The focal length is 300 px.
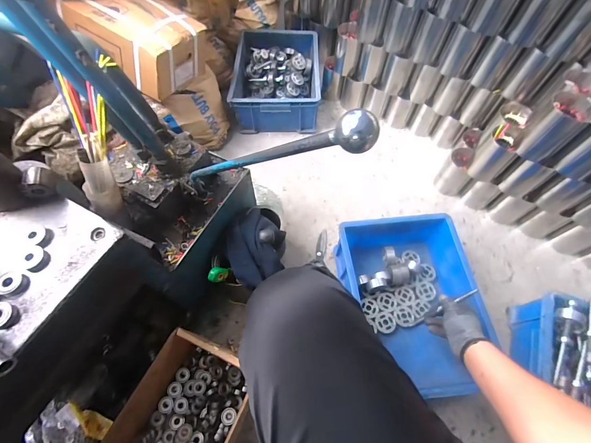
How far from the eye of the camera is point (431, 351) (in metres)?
0.738

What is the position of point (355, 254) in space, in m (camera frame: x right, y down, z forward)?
(0.164, 0.090, 0.814)

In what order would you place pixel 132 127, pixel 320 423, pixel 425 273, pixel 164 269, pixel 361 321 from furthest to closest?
pixel 425 273 → pixel 164 269 → pixel 132 127 → pixel 361 321 → pixel 320 423

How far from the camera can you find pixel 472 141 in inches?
37.73

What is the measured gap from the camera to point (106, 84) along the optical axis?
16.05 inches

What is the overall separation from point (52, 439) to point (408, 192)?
3.479 ft

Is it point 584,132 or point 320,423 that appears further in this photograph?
point 584,132

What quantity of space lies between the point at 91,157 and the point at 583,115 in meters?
0.957

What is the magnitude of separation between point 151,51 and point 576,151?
1017 mm

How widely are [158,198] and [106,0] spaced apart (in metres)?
0.620

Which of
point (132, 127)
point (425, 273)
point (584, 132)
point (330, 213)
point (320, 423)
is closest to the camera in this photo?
point (320, 423)

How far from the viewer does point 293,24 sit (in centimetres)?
121.1

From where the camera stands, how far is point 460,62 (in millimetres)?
825

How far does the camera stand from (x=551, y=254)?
2.904 ft

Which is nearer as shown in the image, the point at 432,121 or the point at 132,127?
the point at 132,127

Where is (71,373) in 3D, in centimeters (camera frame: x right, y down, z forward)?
(-35.0, 23.7, 46.5)

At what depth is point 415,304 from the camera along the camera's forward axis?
793 mm

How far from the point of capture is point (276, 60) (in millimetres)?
1053

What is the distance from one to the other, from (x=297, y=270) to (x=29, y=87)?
0.822 meters

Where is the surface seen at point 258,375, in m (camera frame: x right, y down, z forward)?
(-0.039, 0.164, 0.318)

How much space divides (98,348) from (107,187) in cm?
37.4

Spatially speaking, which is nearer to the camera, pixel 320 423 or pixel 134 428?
pixel 320 423

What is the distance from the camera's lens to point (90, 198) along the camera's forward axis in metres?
0.509
